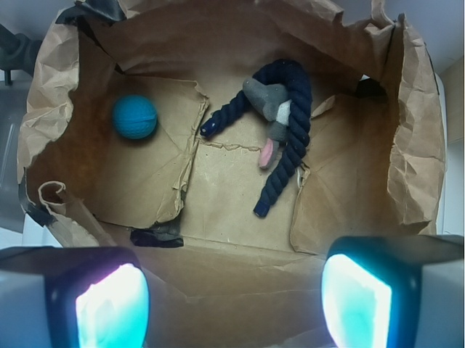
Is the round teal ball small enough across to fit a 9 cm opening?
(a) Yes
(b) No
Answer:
a
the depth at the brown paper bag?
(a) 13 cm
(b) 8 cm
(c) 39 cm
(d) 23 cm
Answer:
d
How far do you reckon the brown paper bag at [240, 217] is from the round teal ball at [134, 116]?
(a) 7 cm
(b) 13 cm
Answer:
b
